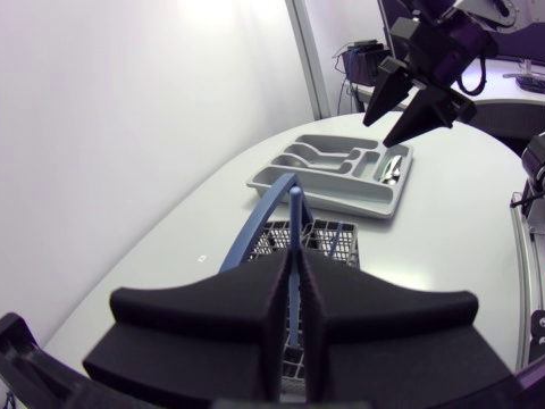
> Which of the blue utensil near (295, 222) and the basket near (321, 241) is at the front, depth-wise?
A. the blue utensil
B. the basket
A. the blue utensil
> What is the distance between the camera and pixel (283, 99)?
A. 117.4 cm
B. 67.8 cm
A. 117.4 cm
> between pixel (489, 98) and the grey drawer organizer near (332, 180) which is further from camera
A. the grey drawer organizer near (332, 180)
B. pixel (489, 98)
B. pixel (489, 98)
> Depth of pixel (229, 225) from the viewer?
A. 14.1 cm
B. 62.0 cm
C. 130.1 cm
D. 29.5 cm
B. 62.0 cm
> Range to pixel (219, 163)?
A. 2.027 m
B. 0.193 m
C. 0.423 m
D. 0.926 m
D. 0.926 m
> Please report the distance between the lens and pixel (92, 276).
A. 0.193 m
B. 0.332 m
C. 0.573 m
C. 0.573 m
